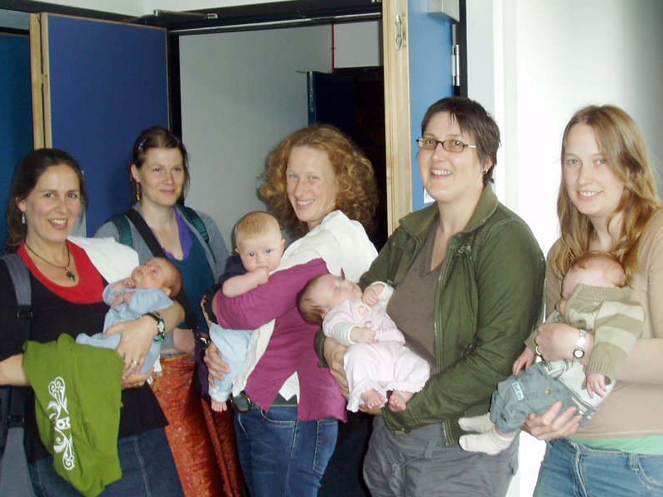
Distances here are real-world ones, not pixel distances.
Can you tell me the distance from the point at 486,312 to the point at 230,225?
3.70m

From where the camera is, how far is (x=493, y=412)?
70.0 inches

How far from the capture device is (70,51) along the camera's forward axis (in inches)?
125

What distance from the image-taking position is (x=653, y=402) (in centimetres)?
169

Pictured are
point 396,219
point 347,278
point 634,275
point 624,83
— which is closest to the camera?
point 634,275

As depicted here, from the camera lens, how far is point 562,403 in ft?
5.70

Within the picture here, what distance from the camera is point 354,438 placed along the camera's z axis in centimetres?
364

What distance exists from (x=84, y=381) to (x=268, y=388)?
0.57 meters

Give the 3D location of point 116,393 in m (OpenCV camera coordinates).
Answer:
(-0.67, 0.46, 2.26)

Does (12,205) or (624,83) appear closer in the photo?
(12,205)

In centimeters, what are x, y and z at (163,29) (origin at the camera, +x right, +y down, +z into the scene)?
(-85, -111, 367)

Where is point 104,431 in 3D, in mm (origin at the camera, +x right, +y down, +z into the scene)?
(-697, 564, 2219)

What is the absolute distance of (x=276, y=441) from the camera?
2.17 meters

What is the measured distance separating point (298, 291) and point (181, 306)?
0.73 meters

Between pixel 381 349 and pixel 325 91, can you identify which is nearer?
pixel 381 349

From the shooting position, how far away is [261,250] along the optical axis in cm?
227

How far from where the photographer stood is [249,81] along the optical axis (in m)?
5.58

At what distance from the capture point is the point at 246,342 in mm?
2286

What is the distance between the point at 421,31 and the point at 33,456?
2134 mm

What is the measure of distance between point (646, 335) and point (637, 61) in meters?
5.14

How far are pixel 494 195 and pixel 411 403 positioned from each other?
1.93 feet

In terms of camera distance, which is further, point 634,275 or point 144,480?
point 144,480

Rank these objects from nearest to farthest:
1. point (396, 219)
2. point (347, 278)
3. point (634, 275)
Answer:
point (634, 275), point (347, 278), point (396, 219)
